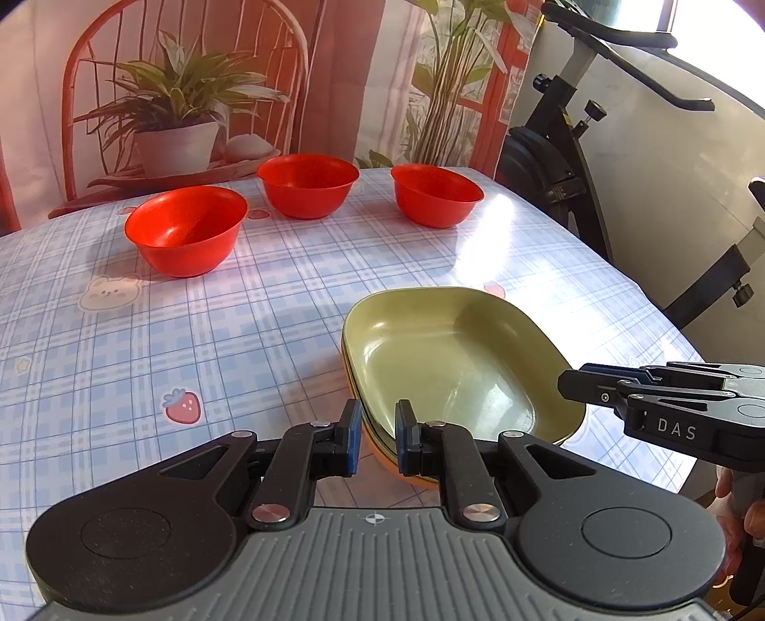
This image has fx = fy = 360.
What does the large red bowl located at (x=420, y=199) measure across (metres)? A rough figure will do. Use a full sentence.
Width-wise, the large red bowl located at (x=420, y=199) comes in at 0.10 m.
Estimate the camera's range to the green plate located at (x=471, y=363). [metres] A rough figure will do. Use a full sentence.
The image puts the green plate located at (x=471, y=363) at a depth of 0.25 m.
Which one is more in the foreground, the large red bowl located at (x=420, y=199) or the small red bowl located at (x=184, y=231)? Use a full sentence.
From the camera's viewpoint, the closer of the large red bowl located at (x=420, y=199) and the small red bowl located at (x=184, y=231) is the small red bowl.
